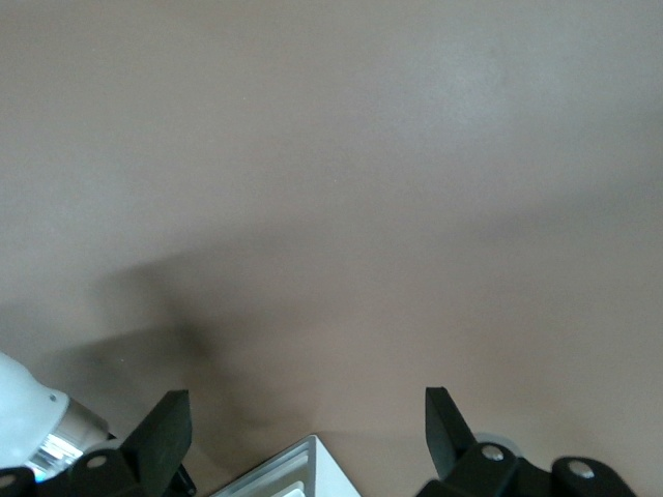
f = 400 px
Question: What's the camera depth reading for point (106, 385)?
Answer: 487 millimetres

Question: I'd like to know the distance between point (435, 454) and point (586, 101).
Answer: 443 millimetres

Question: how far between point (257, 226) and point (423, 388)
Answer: 284 millimetres

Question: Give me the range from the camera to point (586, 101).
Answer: 429 millimetres

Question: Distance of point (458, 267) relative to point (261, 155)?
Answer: 257 millimetres

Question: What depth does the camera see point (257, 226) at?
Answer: 452 millimetres

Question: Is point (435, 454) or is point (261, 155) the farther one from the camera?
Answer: Point (261, 155)

